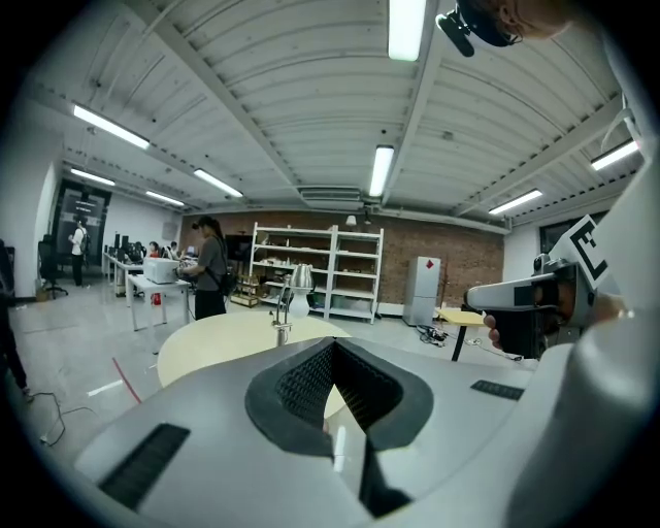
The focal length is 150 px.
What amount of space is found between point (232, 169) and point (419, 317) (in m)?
4.881

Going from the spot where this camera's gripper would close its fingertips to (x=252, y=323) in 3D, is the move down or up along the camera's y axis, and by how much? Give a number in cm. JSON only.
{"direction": "down", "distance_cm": 33.6}

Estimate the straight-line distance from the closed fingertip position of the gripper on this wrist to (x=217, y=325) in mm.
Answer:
993

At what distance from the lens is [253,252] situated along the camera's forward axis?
343.0 centimetres

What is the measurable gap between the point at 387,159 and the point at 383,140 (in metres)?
0.399

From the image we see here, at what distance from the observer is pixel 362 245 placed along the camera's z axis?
371.5 centimetres

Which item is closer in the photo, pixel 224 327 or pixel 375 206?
pixel 224 327

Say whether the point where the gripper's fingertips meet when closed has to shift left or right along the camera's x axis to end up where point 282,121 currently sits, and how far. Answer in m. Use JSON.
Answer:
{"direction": "left", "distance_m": 0.629}

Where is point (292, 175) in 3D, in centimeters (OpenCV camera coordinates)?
(-78.1, -168.7, 276.7)

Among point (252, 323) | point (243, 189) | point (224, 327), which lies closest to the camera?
point (224, 327)

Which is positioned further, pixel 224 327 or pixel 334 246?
pixel 334 246

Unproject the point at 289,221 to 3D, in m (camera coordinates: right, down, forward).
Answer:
(-1.160, -1.102, 4.038)

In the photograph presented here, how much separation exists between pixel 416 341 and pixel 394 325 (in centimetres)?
75.9

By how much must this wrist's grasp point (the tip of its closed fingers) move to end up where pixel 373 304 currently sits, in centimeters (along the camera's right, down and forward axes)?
(82.9, 81.1, 292.1)

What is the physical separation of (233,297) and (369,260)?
11.085 feet

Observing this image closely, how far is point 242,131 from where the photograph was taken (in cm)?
141.4

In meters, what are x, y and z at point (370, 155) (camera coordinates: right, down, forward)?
(0.577, -1.612, 2.044)

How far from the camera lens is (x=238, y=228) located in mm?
4265

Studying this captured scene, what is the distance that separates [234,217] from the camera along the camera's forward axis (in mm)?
4319

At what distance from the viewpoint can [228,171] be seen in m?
2.601

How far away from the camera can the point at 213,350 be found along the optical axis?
1.757 feet

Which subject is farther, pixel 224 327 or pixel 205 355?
pixel 224 327

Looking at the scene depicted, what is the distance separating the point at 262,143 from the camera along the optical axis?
1.741 metres

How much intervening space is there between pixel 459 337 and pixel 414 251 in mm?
2474

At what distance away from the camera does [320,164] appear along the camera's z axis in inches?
95.81

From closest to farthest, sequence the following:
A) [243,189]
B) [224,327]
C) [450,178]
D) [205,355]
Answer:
1. [205,355]
2. [224,327]
3. [450,178]
4. [243,189]

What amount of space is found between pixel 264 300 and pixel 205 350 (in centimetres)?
309.3
